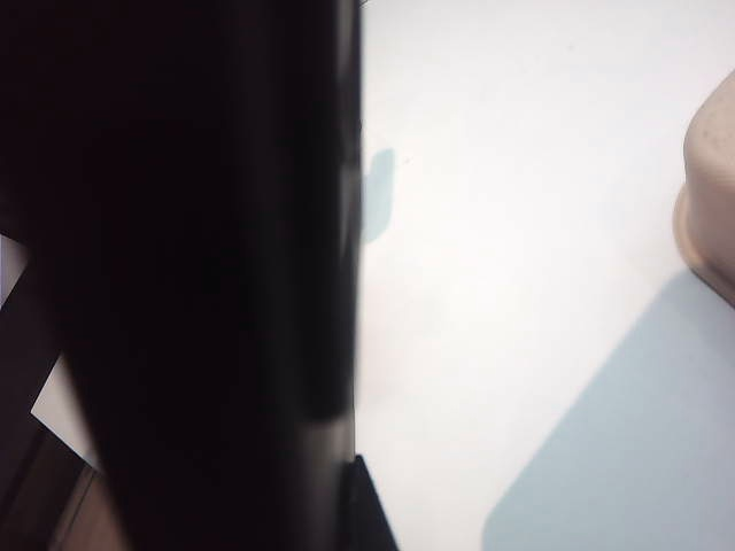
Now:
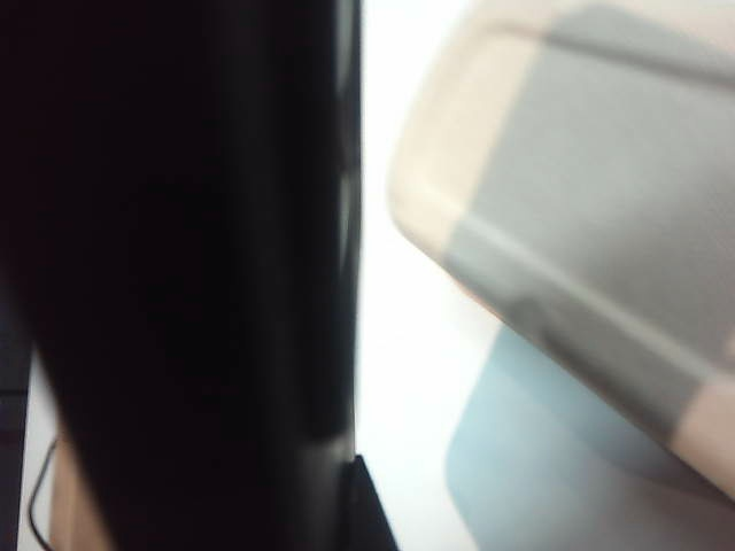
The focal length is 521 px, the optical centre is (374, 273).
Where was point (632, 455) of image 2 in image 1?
out of view
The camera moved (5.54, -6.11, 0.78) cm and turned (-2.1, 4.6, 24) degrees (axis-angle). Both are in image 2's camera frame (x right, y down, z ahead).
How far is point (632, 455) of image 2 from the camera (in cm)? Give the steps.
Same point in image 1: out of view, so can't triangulate
Estimated depth ≈ 15.1 cm
